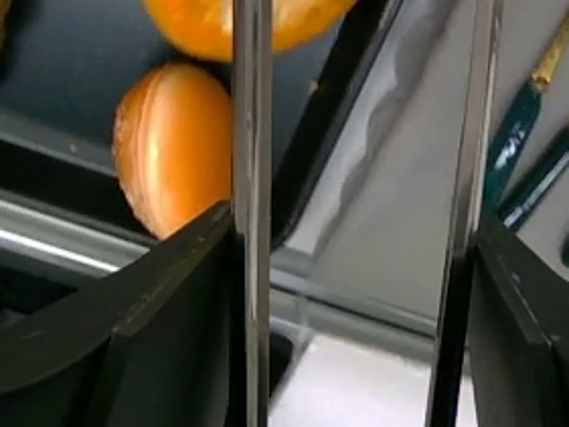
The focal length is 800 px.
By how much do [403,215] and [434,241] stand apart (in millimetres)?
22

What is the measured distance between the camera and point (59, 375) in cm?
7.5

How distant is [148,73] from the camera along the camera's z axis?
32.3 cm

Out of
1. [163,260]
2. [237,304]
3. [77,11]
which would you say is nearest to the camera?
[163,260]

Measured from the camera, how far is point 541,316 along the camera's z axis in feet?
0.29

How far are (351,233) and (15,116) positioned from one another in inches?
6.35

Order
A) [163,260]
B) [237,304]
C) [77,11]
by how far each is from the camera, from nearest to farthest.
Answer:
[163,260], [237,304], [77,11]

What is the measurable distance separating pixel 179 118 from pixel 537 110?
0.15 m

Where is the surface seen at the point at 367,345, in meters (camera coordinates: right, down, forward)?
(0.045, 0.070, 0.433)

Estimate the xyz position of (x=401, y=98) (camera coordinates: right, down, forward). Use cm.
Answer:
(4.9, -4.9, 33.0)

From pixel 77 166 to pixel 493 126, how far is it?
0.629 feet

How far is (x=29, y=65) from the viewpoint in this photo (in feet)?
1.16

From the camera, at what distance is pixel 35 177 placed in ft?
1.24

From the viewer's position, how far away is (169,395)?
0.10 metres

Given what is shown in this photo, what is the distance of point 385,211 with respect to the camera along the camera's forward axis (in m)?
0.37

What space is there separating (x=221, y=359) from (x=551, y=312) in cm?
5.9

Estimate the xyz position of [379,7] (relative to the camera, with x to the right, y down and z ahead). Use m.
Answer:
(0.036, -0.079, 0.297)

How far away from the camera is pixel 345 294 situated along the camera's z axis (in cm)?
41.5

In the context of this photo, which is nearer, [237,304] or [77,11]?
[237,304]

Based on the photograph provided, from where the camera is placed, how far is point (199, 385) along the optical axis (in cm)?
11.9

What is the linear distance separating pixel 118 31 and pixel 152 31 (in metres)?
0.01

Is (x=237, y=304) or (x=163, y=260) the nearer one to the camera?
(x=163, y=260)
